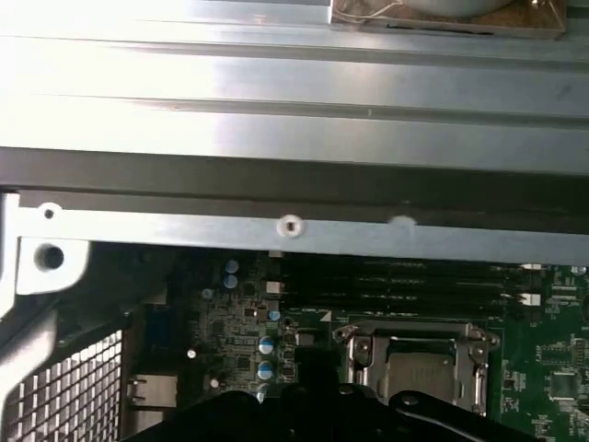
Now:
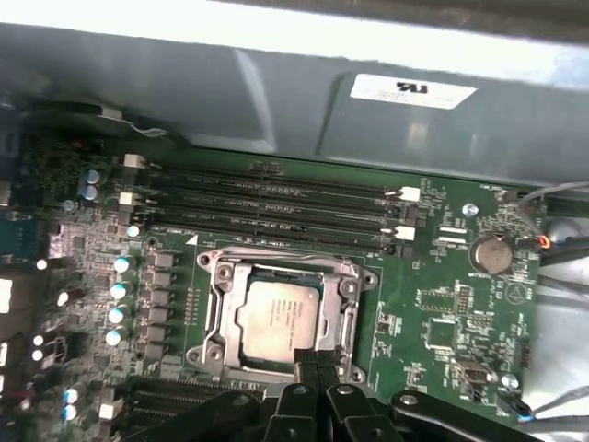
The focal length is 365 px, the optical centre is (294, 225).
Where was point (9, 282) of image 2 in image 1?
[175, 378]
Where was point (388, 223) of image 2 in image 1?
[505, 286]
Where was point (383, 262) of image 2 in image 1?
[503, 323]
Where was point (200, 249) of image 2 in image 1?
[334, 325]
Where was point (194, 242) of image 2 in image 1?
[328, 319]
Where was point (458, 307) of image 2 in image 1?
[576, 359]
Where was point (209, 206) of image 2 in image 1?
[340, 284]
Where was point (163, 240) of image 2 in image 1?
[298, 319]
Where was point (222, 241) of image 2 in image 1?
[354, 316]
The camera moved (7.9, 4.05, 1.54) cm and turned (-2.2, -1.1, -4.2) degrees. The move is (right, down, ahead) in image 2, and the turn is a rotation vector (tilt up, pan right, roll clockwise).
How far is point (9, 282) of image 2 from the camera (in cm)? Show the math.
Same point in image 1: (175, 378)
Lens distortion: small
Corrected for the turn = (175, 378) rotated by (2.2, 1.1, 4.2) degrees = (174, 352)
Shift in x = 174 − 9 = 165 px
Pixels from centre = 174 − 294 = -120 px
Depth = (focal length × move right − pixels from centre × move ahead) / shift = (365 × 7.9 − (-120) × 1.54) / 165 = (2883.5 − (-184.8)) / 165 = 3068.3 / 165 = 18.6 cm
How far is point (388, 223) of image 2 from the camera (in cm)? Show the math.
Same point in image 1: (505, 286)
Lens distortion: small
Corrected for the turn = (505, 286) rotated by (2.2, 1.1, 4.2) degrees = (508, 288)
Shift in x = 508 − 388 = 120 px
Pixels from centre = 508 − 294 = 214 px
Depth = (focal length × move right − pixels from centre × move ahead) / shift = (365 × 7.9 − 214 × 1.54) / 120 = (2883.5 − 329.56) / 120 = 2553.94 / 120 = 21.3 cm
